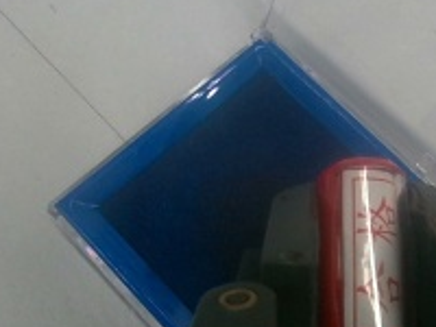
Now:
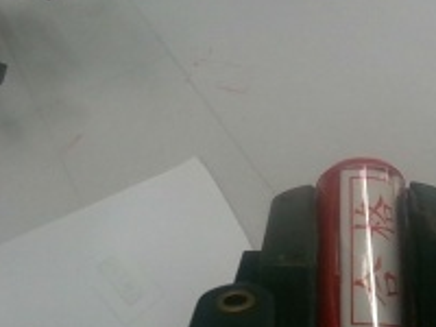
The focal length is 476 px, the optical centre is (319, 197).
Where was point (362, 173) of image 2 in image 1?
moved
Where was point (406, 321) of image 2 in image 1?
on the gripper
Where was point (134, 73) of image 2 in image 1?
out of view
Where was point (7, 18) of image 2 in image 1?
out of view
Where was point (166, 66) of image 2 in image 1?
out of view
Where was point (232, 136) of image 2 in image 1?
out of view
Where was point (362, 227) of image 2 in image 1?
moved
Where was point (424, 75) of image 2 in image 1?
out of view
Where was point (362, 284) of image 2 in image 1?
moved
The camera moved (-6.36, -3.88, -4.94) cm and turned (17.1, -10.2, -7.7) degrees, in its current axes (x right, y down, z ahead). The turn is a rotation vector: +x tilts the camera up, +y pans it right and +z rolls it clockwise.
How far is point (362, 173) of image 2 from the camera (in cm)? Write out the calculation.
In image 1: it moved, so can't triangulate
Estimated depth ≈ 10.4 cm
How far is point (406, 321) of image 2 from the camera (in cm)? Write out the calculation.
In image 1: it moves with the camera, so can't triangulate
Estimated depth ≈ 9.0 cm
